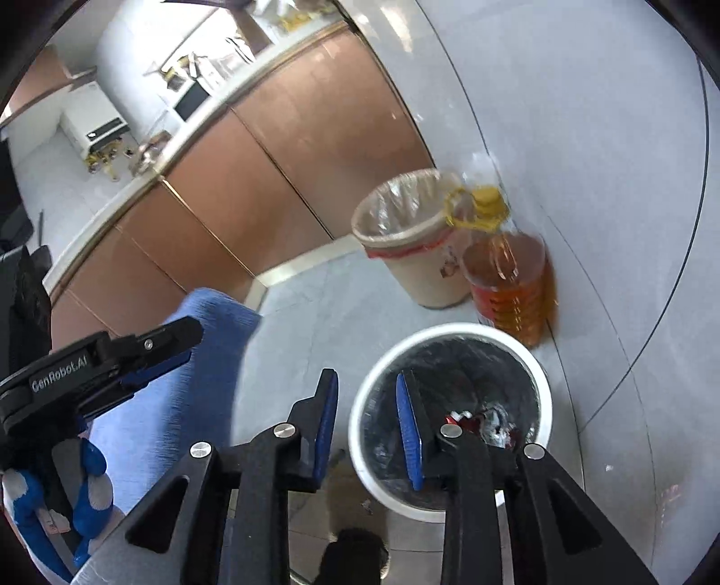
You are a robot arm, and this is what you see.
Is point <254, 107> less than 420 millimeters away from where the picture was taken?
Nope
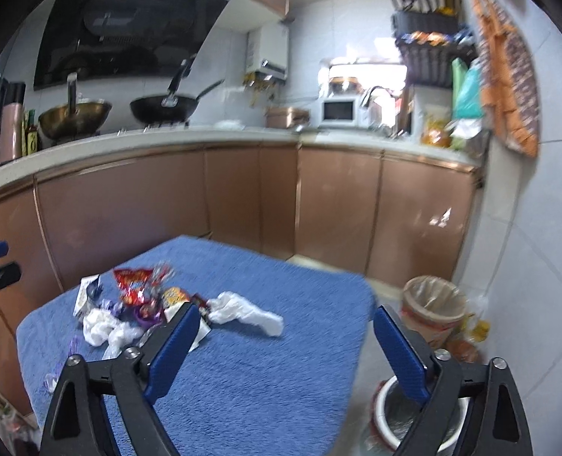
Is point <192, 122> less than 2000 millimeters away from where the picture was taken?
Yep
